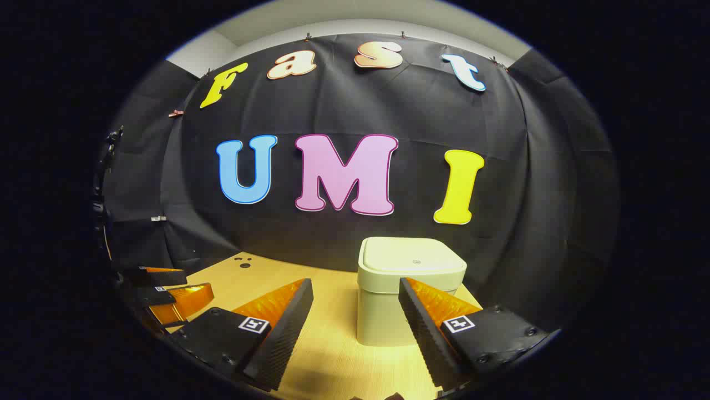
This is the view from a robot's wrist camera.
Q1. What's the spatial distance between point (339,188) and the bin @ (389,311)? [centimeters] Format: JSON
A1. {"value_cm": 45.8}

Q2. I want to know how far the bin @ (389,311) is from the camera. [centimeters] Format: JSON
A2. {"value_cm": 26.3}

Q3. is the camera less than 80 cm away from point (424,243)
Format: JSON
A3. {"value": true}

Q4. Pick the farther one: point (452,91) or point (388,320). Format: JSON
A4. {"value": "point (452,91)"}

